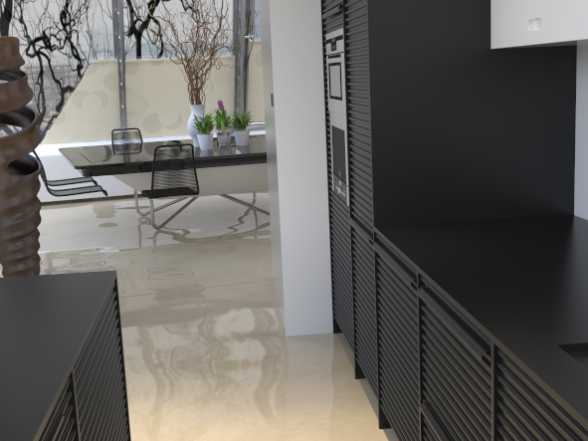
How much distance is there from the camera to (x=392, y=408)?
3.38 metres

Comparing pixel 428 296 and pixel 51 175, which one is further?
pixel 51 175

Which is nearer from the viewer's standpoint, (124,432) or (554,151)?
(124,432)

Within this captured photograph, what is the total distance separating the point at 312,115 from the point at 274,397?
160 centimetres

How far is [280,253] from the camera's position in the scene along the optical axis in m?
5.11

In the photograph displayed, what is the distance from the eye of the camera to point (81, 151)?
9.33 meters

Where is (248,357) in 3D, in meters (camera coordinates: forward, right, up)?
(4.65, -0.24, -0.73)

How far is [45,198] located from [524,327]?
956 centimetres

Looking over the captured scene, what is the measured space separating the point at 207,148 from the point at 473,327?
22.4ft

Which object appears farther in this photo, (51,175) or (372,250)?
(51,175)

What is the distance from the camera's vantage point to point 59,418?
1786 mm

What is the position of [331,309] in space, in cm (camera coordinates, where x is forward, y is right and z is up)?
(501, 22, -50)

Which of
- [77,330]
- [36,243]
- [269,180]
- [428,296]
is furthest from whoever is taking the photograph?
[36,243]

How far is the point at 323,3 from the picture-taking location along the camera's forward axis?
15.5 feet

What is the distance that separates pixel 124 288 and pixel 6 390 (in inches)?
182

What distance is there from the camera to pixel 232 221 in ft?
29.9

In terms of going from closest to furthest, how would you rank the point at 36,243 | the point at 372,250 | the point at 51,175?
the point at 372,250, the point at 36,243, the point at 51,175

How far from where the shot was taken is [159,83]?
37.5 feet

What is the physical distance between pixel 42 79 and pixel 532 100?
28.4 feet

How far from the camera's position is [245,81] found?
1170cm

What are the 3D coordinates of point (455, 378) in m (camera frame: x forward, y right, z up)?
(2.42, 0.44, -0.44)

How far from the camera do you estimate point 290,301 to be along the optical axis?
16.3 ft

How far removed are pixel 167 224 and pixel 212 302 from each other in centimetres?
338
